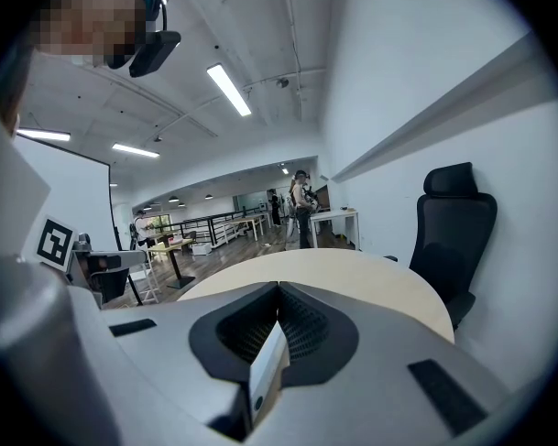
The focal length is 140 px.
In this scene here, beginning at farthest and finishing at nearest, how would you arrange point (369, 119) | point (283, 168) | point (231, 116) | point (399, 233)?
point (283, 168)
point (231, 116)
point (399, 233)
point (369, 119)

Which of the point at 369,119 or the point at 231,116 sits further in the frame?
the point at 231,116

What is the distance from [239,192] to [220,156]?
5.032 ft

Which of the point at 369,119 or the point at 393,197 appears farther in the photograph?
the point at 393,197

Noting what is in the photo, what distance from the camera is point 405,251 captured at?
100.7 cm

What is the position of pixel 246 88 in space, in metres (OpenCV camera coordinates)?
(-0.519, -2.163, 1.639)

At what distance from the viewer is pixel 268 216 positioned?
5.168m

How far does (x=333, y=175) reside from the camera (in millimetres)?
2669

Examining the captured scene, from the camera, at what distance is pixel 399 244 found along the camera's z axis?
1.086 metres

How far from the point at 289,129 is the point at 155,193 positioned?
5208 millimetres

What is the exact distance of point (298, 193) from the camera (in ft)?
7.768

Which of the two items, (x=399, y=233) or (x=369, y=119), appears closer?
(x=369, y=119)

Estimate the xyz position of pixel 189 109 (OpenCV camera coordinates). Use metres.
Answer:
(-1.927, -2.402, 2.101)

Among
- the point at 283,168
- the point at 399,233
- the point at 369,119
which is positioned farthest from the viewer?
the point at 283,168

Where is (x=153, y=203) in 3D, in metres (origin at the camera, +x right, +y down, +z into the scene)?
(-5.350, -0.756, 4.671)

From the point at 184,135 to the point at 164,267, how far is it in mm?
3676

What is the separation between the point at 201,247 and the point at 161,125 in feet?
11.387

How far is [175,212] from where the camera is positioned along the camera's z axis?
4.926 meters

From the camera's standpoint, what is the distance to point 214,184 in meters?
4.778

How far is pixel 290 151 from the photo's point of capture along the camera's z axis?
317.3 cm

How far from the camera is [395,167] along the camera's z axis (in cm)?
97.0

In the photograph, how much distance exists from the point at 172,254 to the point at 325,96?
378.3cm

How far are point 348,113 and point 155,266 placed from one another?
17.133 feet
